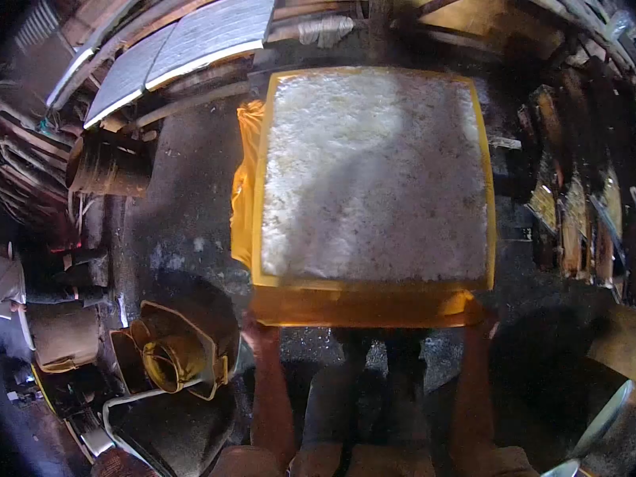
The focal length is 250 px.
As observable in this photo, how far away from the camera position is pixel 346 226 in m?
0.516

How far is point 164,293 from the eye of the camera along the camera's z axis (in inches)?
51.15

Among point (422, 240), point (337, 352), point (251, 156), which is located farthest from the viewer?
point (337, 352)

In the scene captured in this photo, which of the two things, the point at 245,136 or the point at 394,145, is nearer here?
the point at 394,145

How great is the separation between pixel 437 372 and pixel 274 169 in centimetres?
116.4

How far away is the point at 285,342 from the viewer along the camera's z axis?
116.5 cm

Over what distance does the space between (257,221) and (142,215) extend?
4.272 ft

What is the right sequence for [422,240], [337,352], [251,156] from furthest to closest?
[337,352]
[251,156]
[422,240]

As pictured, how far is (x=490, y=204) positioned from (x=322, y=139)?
420mm

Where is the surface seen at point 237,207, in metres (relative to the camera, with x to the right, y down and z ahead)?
(-0.232, -0.090, 0.680)

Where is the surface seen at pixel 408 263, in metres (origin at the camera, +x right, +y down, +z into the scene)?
(0.189, 0.053, 0.491)

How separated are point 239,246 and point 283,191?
23.4 cm

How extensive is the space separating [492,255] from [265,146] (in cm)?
59.3

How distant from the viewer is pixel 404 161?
0.498m

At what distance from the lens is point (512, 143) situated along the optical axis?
64.6cm

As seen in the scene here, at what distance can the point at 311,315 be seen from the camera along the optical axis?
23.05 inches

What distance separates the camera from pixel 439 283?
484mm

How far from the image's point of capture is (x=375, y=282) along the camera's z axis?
1.660 feet

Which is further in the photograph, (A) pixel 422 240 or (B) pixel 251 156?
(B) pixel 251 156

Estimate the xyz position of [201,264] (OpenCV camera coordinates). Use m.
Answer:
(-0.649, 0.142, 1.245)

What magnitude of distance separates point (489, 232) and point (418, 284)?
0.695 ft

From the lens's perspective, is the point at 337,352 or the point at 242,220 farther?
the point at 337,352

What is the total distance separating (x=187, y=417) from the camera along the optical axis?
0.825 meters
